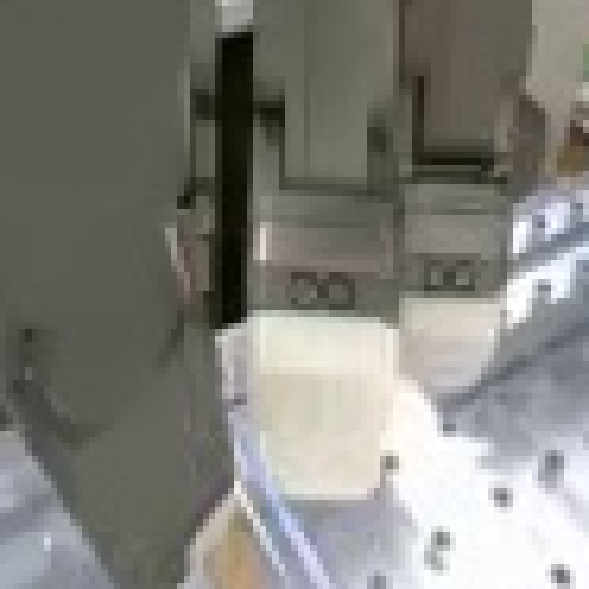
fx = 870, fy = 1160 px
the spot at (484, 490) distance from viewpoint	11.5 in
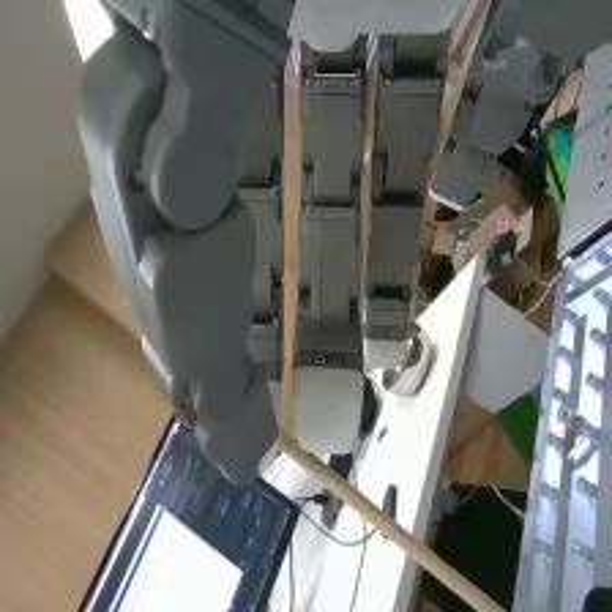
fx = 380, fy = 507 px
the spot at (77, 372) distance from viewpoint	95.7 in
